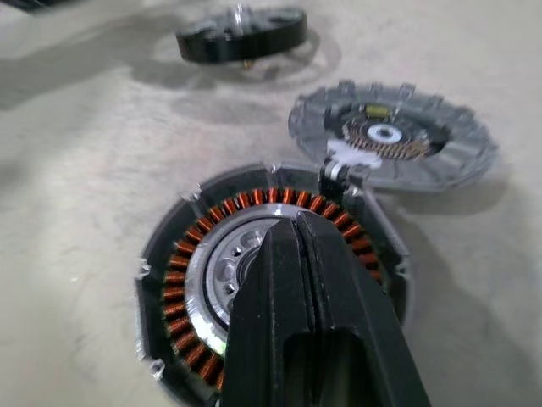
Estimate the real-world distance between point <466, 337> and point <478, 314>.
0.011 meters
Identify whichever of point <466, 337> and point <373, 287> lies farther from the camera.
point <466, 337>
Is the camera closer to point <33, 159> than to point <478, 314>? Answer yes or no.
no
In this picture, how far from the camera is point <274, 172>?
0.141 meters
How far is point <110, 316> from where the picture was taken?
0.148 meters
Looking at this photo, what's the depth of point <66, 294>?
0.158 meters
